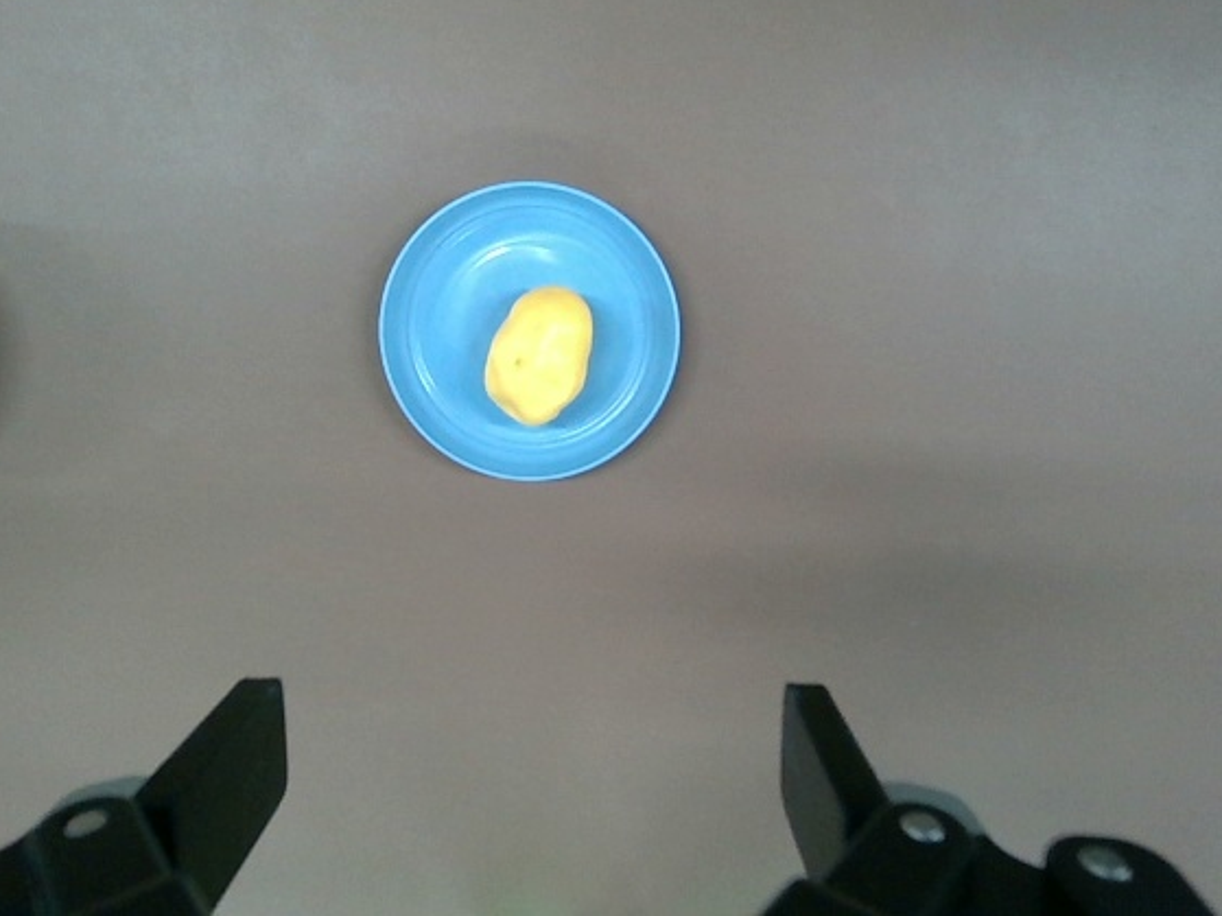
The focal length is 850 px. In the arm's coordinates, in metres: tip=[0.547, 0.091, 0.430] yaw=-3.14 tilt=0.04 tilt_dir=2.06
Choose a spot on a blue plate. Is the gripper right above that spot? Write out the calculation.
Blue plate: at (508, 239)
Spot straight below the gripper: (564, 399)
Gap right in the image ≈ -0.036 m
Gap up in the image ≈ 0.103 m
Image right, in the arm's axes = (cos(yaw), sin(yaw)) = (cos(-3.14), sin(-3.14)) = (-1.000, -0.002)
Image up, in the arm's axes = (-sin(yaw), cos(yaw)) = (0.002, -1.000)
Move = gap right × image right + gap up × image up = -0.036 × (-1.000, -0.002) + 0.103 × (0.002, -1.000) = (0.036, -0.103) m
Goal = tip + move = (0.547, 0.091) + (0.036, -0.103) = (0.583, -0.012) m
Distance to move = √(0.036² + (-0.103)²) = 0.109 m
Lined up (within 0.02 m)? 0.109 ≥ 0.02, so no
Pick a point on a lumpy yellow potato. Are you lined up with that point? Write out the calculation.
Lumpy yellow potato: at (541, 348)
Spot straight below the gripper: (564, 399)
Gap right in the image ≈ -0.014 m
Gap up in the image ≈ 0.033 m
Image right, in the arm's axes = (cos(yaw), sin(yaw)) = (cos(-3.14), sin(-3.14)) = (-1.000, -0.002)
Image up, in the arm's axes = (-sin(yaw), cos(yaw)) = (0.002, -1.000)
Move = gap right × image right + gap up × image up = -0.014 × (-1.000, -0.002) + 0.033 × (0.002, -1.000) = (0.014, -0.033) m
Goal = tip + move = (0.547, 0.091) + (0.014, -0.033) = (0.561, 0.058) m
Distance to move = √(0.014² + (-0.033)²) = 0.036 m
Lined up (within 0.02 m)? 0.036 ≥ 0.02, so no
